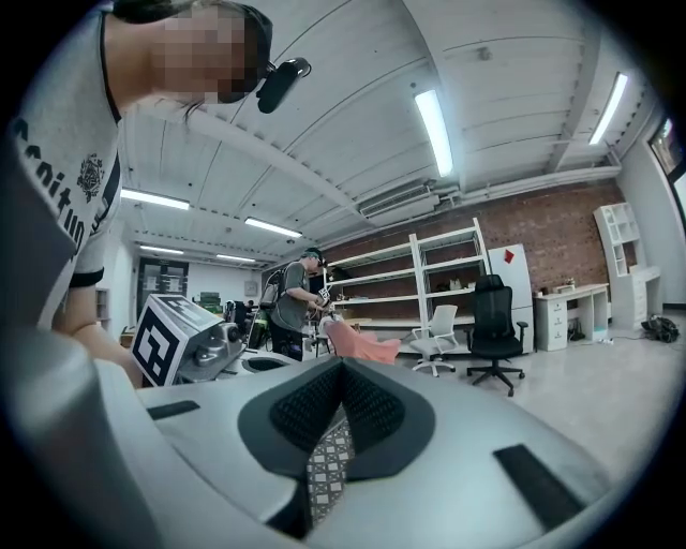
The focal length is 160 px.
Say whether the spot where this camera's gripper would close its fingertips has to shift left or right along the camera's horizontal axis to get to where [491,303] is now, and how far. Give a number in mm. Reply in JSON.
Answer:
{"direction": "right", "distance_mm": 1603}

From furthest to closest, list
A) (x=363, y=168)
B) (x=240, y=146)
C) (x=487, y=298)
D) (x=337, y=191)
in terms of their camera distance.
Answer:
1. (x=337, y=191)
2. (x=363, y=168)
3. (x=487, y=298)
4. (x=240, y=146)

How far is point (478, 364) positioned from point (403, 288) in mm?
1632

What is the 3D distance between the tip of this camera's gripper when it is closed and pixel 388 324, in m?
2.53

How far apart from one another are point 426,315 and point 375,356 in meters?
1.11

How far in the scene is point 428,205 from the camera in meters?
2.33

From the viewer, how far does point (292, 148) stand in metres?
1.49

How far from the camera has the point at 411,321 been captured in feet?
7.70

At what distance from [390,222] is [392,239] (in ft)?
1.14

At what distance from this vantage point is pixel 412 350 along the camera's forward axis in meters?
2.10

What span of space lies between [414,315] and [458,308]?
726 millimetres

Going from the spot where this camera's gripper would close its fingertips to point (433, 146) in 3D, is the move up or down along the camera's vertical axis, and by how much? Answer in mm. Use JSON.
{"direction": "up", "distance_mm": 1287}

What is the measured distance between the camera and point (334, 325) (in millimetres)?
1320

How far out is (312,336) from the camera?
3.60 metres

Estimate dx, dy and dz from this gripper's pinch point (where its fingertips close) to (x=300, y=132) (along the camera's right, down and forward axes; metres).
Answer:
(-0.423, -1.475, 1.201)

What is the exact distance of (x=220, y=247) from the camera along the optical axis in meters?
3.74

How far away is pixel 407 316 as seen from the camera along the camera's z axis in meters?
2.63

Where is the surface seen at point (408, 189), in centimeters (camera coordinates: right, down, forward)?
(97.3, -122.7, 213.2)

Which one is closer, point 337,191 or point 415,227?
point 337,191

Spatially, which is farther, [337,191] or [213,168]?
[337,191]

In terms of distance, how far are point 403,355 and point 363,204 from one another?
100.18 inches

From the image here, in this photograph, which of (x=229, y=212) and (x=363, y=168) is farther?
(x=229, y=212)

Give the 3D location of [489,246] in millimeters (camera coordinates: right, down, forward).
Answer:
(2301, -412, 2007)

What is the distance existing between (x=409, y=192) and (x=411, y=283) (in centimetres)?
149.2

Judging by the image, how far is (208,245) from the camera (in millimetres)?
3492

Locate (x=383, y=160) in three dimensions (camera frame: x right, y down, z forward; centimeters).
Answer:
(50.9, -141.8, 177.1)

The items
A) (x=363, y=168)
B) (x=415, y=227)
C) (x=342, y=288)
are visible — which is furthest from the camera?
(x=342, y=288)
